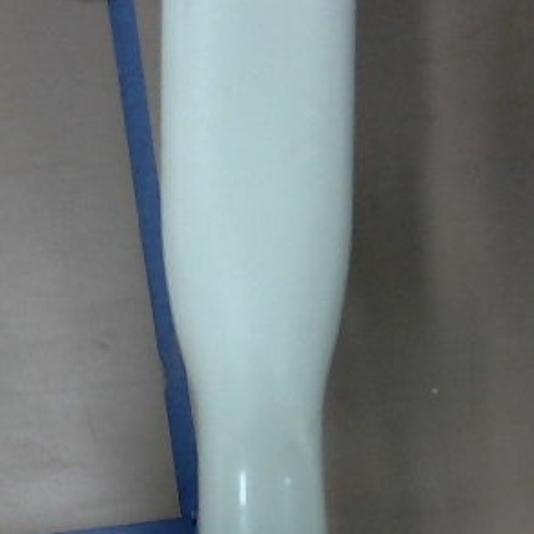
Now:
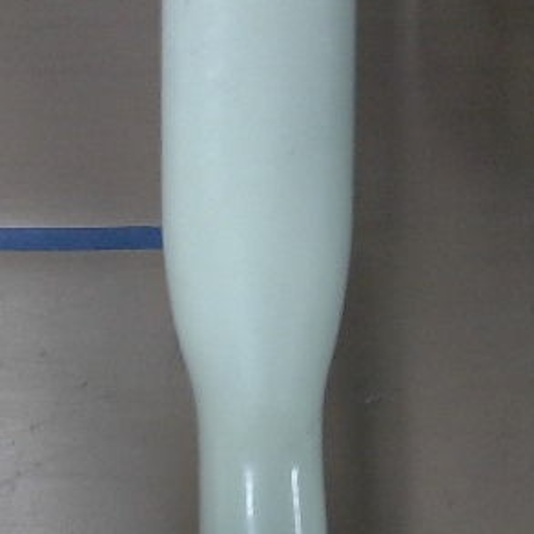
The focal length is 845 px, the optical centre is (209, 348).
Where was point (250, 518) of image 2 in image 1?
moved
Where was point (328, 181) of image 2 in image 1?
moved
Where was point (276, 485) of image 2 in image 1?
moved
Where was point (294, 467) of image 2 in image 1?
moved
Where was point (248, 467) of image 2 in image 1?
moved
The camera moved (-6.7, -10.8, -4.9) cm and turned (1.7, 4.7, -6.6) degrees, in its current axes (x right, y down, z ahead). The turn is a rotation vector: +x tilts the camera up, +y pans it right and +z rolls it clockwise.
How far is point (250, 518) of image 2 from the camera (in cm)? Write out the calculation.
Same point in image 1: it moved, so can't triangulate
Depth ≈ 15.6 cm
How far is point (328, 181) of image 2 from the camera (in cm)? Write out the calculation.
Same point in image 1: it moved, so can't triangulate
Depth ≈ 16.6 cm
